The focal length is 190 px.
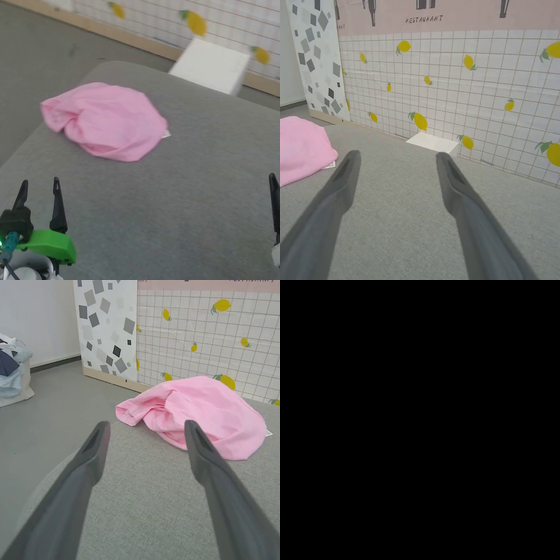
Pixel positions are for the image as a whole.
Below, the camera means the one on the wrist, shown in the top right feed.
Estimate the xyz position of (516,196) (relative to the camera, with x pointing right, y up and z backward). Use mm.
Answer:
(148, -89, -321)

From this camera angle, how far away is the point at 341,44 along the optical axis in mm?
1083

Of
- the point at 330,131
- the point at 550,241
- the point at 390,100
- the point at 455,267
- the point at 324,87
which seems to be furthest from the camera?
the point at 324,87

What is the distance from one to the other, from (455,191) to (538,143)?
81.7 cm

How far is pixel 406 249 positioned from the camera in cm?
22.3

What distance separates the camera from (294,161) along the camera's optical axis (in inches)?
12.69

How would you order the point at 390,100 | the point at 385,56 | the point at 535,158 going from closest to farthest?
1. the point at 535,158
2. the point at 385,56
3. the point at 390,100

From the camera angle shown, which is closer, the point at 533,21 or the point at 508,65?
the point at 533,21

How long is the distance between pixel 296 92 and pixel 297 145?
6.108 ft

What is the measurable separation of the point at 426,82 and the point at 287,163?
0.729 meters

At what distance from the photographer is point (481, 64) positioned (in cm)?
77.6

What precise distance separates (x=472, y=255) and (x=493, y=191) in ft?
0.937

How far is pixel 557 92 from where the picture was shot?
2.279 feet

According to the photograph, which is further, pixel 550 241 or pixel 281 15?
pixel 281 15

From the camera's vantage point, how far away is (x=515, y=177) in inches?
14.87

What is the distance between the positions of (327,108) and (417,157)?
1257 millimetres

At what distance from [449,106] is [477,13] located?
36.8 cm

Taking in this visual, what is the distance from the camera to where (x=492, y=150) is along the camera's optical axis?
886 mm

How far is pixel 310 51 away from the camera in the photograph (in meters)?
1.245

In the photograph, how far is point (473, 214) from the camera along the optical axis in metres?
0.073

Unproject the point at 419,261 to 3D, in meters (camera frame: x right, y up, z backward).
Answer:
(-0.001, -0.133, -0.211)

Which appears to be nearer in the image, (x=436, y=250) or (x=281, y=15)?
(x=436, y=250)

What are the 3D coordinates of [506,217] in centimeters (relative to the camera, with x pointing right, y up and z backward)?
(11.6, -10.5, -27.8)
